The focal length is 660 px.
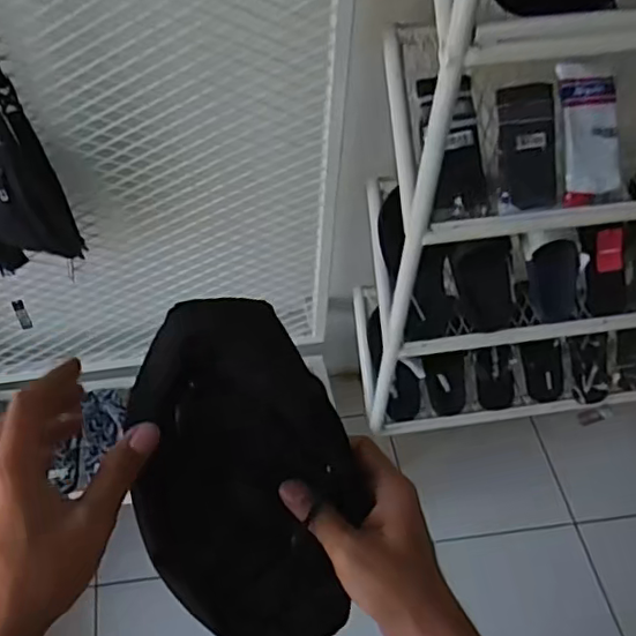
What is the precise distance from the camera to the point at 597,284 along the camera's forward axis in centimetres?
138.5

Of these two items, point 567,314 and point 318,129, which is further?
point 567,314

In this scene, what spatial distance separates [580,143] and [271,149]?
0.496 m

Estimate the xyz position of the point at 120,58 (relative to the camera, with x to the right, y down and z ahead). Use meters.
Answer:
(-0.307, -0.383, 1.078)

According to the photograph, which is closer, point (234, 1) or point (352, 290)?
point (234, 1)

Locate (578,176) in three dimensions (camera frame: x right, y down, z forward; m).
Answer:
(0.405, -0.208, 1.133)

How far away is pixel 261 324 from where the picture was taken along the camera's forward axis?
0.402m

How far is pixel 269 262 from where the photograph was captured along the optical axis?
1.403 meters

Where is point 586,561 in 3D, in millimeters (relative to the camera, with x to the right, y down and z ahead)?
(649, 596, 1560)

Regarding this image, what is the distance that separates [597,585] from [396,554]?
54.73 inches

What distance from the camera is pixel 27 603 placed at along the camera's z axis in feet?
1.006

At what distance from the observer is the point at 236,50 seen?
1.085 m

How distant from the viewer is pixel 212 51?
1.088 m

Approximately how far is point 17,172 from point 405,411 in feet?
3.027

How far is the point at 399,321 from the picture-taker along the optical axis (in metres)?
1.249

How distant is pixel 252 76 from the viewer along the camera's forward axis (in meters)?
1.118

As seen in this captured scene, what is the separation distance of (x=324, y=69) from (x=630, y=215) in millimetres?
602

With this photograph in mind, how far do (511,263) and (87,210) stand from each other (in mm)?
810

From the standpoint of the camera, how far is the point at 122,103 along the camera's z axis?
1.131 meters

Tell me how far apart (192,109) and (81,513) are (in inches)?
36.67

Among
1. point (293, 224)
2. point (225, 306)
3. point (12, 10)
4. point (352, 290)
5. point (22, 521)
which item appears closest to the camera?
point (22, 521)

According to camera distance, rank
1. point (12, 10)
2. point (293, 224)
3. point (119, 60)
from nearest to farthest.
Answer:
point (12, 10) → point (119, 60) → point (293, 224)

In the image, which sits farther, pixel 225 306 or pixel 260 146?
pixel 260 146
